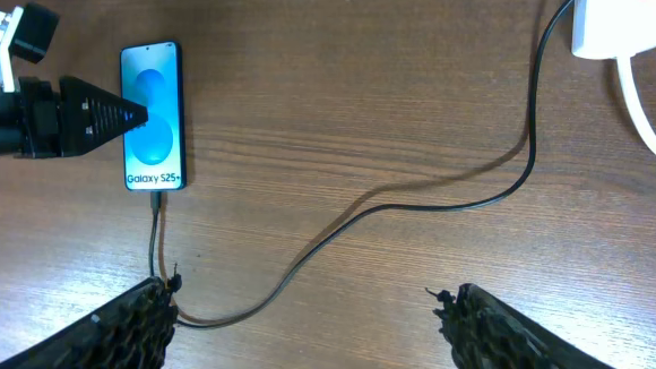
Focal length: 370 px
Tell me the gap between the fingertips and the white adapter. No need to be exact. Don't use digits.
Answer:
thirty-three centimetres
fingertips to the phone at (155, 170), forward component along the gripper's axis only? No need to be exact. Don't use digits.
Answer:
twenty-nine centimetres
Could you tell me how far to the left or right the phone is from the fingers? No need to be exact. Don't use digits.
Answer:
left eighteen centimetres
